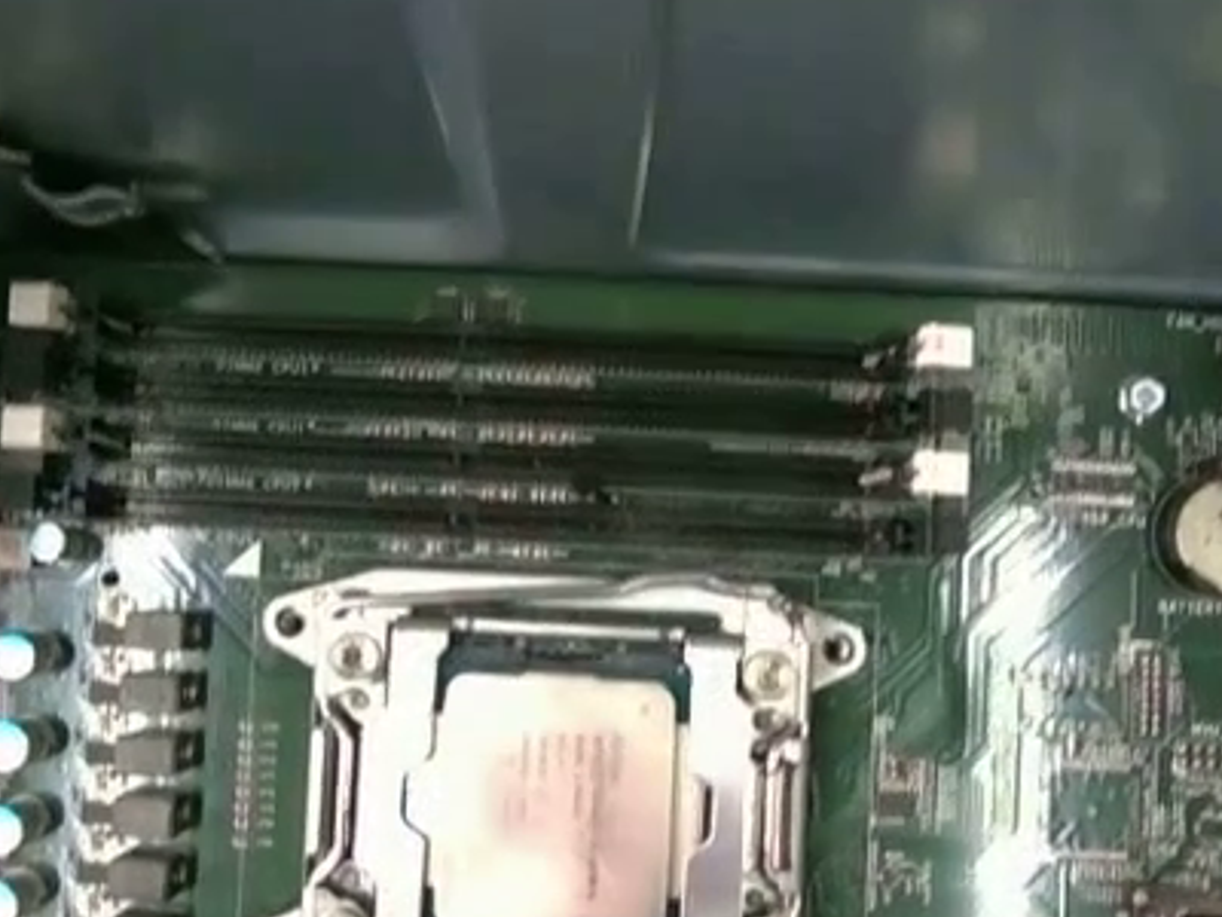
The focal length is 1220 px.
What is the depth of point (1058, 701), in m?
0.209
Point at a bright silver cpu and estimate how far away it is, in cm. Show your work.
Location: (557, 762)
Edges: (311, 794), (805, 808)
Size in the image = sqrt((805 - 311)^2 + (808 - 794)^2) = 494 px
Actual size: about 8.2 cm
Distance from the camera = focal length * actual size / size in the image = 1220 * 8.2 / 494 = 20.3 cm
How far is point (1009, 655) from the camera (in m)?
0.209
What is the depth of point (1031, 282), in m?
0.208
